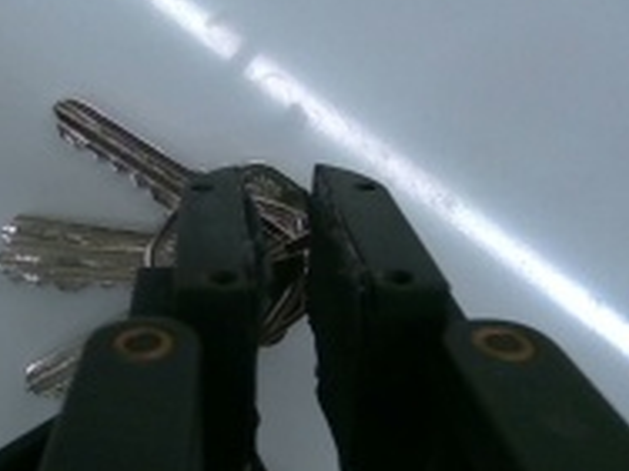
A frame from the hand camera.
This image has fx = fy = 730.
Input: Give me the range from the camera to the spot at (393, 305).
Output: Roughly 77 mm
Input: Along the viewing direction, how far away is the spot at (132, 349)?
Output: Roughly 68 mm
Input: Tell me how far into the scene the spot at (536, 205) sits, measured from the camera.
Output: Roughly 138 mm
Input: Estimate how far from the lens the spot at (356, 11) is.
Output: Roughly 132 mm
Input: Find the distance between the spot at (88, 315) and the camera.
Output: Roughly 128 mm
